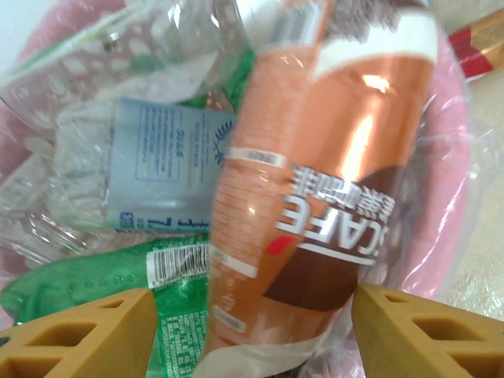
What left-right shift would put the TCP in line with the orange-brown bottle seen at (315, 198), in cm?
Right 1.6 centimeters.
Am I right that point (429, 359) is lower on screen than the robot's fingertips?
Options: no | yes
yes
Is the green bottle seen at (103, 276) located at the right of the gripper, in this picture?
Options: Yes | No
No
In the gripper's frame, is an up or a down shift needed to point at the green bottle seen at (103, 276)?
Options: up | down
down
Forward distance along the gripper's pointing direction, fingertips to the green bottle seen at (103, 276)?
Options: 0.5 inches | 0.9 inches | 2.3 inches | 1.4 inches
1.4 inches
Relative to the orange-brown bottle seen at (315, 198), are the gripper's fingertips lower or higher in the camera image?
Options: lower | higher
lower
